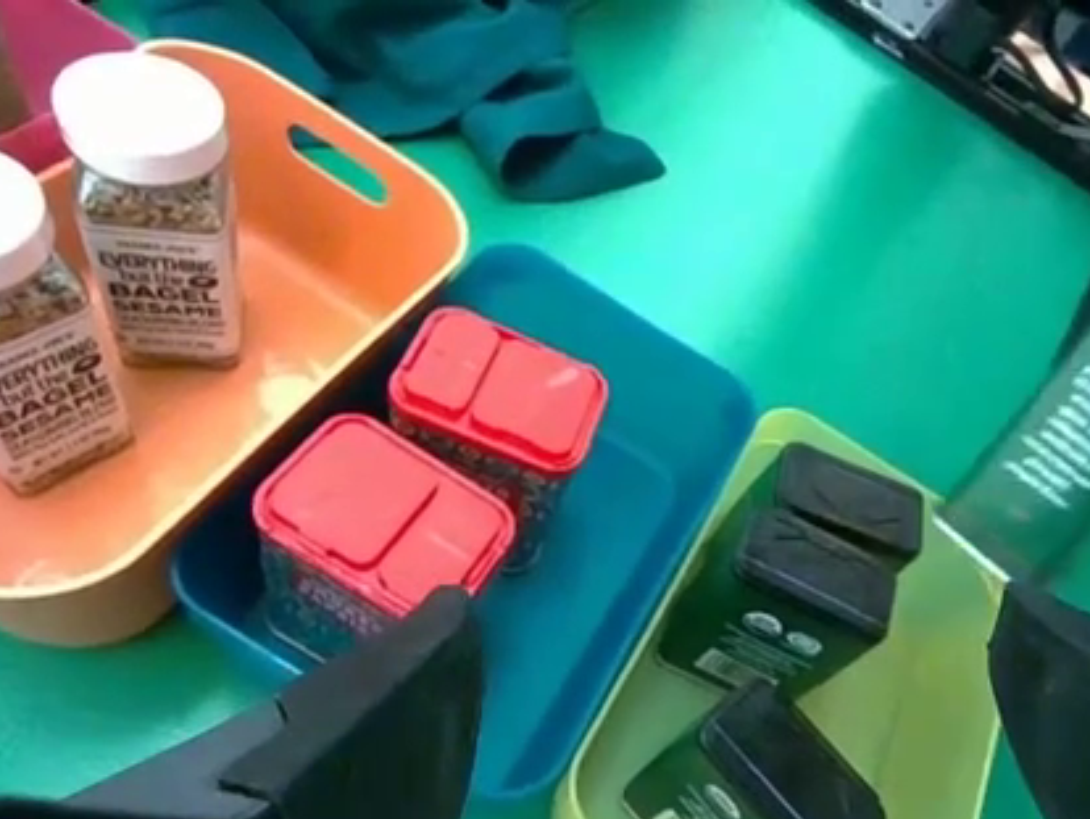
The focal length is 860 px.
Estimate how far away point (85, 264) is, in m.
0.324
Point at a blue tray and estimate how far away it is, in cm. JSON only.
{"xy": [564, 614], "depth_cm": 34.4}
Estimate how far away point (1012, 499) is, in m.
0.202
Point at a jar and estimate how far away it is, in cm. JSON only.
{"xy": [138, 106], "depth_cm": 25.4}
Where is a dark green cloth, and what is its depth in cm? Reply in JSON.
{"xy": [425, 67], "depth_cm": 44.0}
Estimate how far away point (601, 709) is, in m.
0.259
